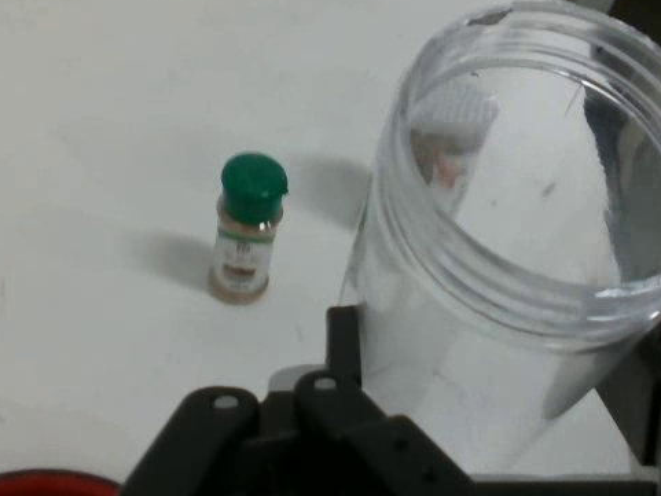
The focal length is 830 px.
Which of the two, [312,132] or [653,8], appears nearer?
[312,132]

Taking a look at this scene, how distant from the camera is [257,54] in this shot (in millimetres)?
676

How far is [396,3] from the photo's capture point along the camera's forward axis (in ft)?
2.494

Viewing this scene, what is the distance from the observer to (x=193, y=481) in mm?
118

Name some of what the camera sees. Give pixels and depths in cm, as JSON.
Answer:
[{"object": "green cap", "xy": [254, 184], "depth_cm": 44.6}]

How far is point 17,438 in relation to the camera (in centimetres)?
44.0

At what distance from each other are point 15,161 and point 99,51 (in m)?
0.129

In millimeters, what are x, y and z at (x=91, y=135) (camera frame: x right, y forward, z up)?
(-167, 587, 79)

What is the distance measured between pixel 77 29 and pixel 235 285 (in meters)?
0.283

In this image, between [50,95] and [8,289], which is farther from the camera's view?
[50,95]

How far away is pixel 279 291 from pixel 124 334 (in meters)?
0.099

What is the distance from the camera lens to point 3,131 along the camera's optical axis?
574 mm

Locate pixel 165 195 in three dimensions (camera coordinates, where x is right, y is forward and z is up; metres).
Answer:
(-0.111, 0.563, 0.035)

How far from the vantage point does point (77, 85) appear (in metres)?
0.614

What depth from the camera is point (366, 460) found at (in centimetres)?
11.4

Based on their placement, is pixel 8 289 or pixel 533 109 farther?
pixel 8 289

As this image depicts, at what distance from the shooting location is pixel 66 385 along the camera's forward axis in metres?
0.464

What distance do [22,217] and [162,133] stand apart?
0.390 feet
